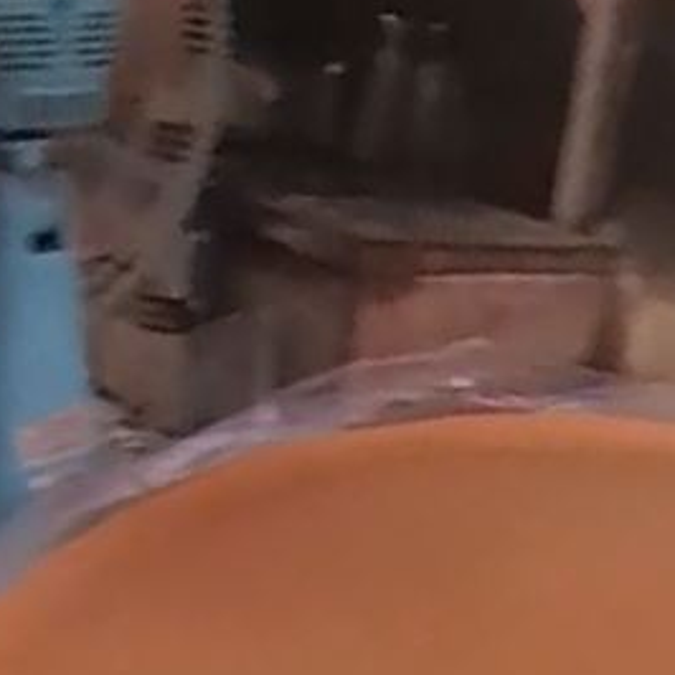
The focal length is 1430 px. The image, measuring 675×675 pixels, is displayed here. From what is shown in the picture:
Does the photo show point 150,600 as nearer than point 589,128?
Yes

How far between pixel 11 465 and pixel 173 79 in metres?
0.37

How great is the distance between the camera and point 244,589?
0.69 meters

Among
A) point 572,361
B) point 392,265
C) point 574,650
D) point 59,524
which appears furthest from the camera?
point 572,361

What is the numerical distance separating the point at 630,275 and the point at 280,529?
1.317 ft

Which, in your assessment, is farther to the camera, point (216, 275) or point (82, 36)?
point (216, 275)

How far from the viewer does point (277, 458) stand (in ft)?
2.78

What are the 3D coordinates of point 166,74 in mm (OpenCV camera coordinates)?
(-125, -191, 1046)

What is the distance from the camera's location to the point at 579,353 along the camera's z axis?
1018 millimetres

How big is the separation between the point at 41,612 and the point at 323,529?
0.15 m

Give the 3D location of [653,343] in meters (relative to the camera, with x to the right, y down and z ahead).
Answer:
(0.231, 0.005, 1.044)

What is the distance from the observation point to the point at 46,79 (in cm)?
74.7

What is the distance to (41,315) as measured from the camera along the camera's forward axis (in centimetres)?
84.4

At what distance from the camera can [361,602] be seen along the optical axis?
0.69 metres

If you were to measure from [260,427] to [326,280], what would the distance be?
142 mm

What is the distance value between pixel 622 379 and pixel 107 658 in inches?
20.86

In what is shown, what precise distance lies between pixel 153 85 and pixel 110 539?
17.70 inches

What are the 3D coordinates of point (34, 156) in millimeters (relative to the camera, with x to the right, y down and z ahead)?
(-161, -96, 764)

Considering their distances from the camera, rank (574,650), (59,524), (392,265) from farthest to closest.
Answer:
(392,265) > (59,524) > (574,650)

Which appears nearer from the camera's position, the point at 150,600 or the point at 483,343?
the point at 150,600

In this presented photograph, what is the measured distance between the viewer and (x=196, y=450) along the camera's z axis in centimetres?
82.9

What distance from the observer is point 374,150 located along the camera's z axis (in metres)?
1.38

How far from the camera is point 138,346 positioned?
1.01 meters
